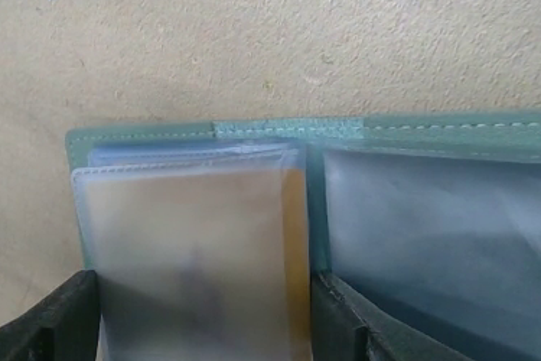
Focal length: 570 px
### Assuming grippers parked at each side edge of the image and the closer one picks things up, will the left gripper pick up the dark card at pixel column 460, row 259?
No

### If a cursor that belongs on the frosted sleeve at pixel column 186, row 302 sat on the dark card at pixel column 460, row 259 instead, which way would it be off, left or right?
Right

